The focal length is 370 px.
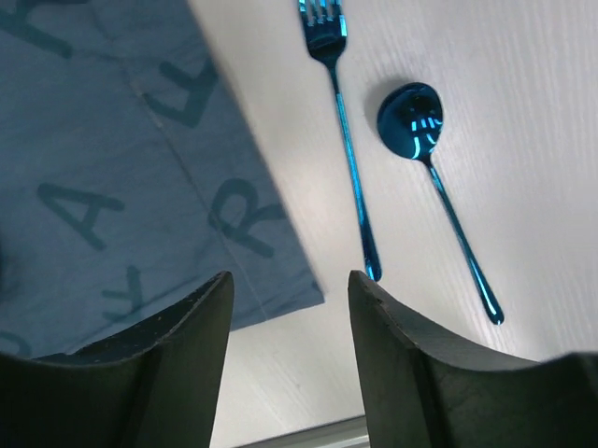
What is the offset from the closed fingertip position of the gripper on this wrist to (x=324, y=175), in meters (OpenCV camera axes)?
(0.021, -0.055, 0.096)

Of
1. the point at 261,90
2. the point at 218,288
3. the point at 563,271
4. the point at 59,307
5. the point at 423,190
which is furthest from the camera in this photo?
the point at 59,307

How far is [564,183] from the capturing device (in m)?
0.242

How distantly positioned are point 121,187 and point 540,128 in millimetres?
277

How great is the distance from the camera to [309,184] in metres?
0.249

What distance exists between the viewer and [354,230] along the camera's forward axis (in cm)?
26.3

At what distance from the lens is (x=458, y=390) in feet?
0.168

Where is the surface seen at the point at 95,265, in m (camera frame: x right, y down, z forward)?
(-0.158, 0.030, 0.282)

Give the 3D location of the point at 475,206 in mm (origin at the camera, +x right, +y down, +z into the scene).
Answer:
(122, -14, 251)

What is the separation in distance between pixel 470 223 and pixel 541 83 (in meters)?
0.096

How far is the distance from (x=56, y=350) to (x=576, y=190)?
0.433 metres

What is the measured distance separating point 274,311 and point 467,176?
0.572 feet

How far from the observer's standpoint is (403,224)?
25.9cm

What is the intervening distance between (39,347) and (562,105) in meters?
0.445

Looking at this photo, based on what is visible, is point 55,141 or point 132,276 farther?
point 132,276

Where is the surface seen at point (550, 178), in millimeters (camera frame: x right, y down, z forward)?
(168, -32, 241)

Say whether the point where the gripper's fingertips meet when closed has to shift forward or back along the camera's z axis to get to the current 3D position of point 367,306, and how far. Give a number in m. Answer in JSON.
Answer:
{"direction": "back", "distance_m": 0.037}

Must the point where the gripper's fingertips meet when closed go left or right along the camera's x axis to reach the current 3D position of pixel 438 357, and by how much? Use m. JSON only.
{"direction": "right", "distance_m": 0.030}

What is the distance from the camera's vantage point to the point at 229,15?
205mm

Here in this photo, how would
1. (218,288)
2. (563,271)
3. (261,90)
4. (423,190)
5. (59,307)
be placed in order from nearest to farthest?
1. (218,288)
2. (261,90)
3. (423,190)
4. (563,271)
5. (59,307)

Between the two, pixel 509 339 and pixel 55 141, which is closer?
pixel 55 141

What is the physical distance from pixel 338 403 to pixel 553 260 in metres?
0.221

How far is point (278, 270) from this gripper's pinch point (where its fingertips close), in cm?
12.9

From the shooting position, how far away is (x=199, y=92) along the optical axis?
0.222 meters

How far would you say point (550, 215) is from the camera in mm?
252

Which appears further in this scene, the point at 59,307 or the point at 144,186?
the point at 59,307

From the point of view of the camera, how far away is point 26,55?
216 mm
